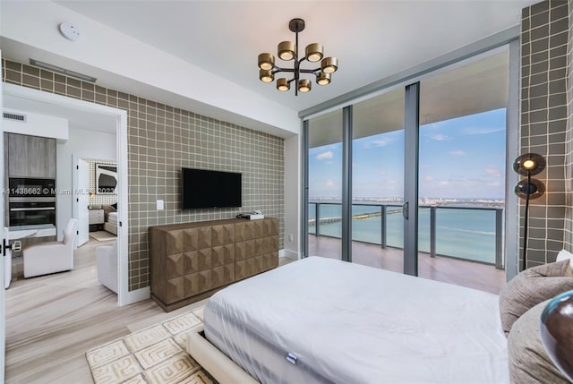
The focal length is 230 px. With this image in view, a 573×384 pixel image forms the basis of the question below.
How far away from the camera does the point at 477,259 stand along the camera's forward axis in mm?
3324

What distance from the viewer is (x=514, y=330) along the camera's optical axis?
92 cm

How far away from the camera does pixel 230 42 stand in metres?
2.41

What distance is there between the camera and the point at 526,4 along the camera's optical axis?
1959mm

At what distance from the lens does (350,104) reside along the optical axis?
11.9 ft

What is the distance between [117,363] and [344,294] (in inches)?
70.5

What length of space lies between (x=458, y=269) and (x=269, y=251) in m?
2.76

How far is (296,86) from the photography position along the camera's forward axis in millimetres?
2240

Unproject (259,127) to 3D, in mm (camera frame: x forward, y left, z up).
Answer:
(3949, 467, 1102)

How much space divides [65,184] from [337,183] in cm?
565

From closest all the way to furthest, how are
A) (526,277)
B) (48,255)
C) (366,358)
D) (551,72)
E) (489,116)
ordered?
(366,358) < (526,277) < (551,72) < (489,116) < (48,255)

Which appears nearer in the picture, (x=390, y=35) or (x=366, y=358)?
(x=366, y=358)

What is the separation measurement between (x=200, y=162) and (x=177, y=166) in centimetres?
35

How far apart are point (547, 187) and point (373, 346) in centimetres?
211

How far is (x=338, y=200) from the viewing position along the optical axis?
3.90m

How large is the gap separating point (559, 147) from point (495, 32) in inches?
49.3

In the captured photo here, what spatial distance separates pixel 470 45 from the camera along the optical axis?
242cm

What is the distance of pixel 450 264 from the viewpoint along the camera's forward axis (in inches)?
136

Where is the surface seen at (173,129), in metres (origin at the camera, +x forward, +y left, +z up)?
(3.07, 1.51, 0.83)

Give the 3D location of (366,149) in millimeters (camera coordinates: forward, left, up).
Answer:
(3553, -1232, 661)

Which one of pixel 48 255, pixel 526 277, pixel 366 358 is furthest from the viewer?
pixel 48 255

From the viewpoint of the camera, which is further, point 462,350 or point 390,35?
point 390,35

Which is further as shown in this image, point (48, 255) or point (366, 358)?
point (48, 255)
